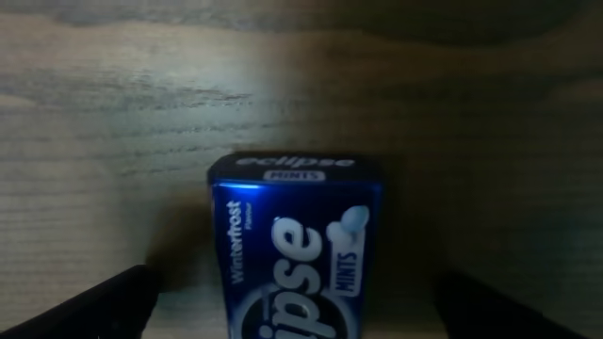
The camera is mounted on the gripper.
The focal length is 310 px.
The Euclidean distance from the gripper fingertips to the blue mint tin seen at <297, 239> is 0.038 m.
